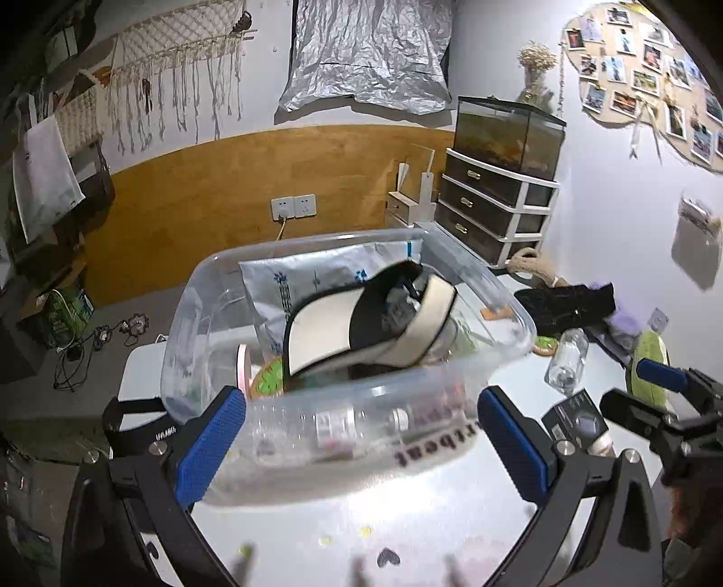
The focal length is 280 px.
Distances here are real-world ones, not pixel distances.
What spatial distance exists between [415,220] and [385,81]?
0.582 m

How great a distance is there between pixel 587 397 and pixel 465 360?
1.198 ft

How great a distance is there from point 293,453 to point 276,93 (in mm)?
1039

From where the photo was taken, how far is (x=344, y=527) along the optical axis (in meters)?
0.274

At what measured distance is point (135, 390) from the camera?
39.2 centimetres

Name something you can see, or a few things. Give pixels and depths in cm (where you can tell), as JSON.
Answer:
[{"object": "dark box", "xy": [576, 418], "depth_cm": 33.1}, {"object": "clear plastic container", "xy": [190, 316]}, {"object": "white label", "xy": [335, 427], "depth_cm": 32.3}, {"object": "silver mailing bag", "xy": [316, 271], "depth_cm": 39.3}]

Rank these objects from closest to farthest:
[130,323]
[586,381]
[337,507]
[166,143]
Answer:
[337,507]
[586,381]
[166,143]
[130,323]

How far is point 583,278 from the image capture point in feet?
2.061

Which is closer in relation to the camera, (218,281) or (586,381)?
(218,281)

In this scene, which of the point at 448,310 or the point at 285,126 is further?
the point at 285,126

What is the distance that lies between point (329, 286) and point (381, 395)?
0.239 m

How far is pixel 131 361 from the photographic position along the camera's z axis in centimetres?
44.4

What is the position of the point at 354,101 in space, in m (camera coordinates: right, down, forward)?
(-0.018, -0.769, 0.813)

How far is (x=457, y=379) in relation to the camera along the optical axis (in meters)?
0.222

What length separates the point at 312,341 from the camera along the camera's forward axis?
39.2 cm

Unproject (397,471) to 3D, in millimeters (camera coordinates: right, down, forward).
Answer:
(53, 226, 339)

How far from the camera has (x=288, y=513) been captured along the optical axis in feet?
0.932

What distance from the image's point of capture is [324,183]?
0.982 metres
